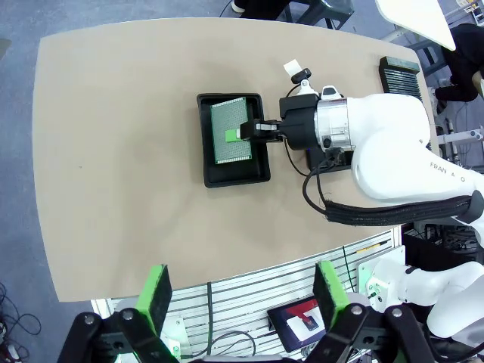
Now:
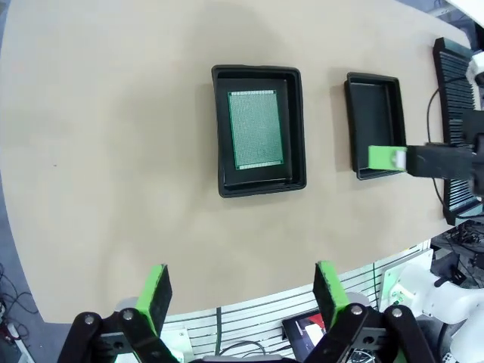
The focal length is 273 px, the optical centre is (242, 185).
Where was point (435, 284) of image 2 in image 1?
[407, 272]
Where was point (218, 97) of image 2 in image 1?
[202, 116]
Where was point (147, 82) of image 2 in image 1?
[150, 106]
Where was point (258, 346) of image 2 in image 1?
[247, 337]
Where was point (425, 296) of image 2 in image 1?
[398, 283]
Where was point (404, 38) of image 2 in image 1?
[351, 61]
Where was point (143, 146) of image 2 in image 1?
[148, 152]
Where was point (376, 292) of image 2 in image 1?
[352, 286]
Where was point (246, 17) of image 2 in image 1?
[221, 58]
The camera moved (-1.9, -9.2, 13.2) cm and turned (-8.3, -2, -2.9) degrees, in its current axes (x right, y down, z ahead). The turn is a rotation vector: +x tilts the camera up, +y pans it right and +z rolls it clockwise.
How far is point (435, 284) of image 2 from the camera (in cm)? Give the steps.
Match in image 1: (407, 272)
Lens distortion: too large to triangulate
Depth ≈ 61.4 cm
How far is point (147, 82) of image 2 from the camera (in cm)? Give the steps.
Match in image 1: (150, 106)
Lens distortion: too large to triangulate
Depth ≈ 36.6 cm
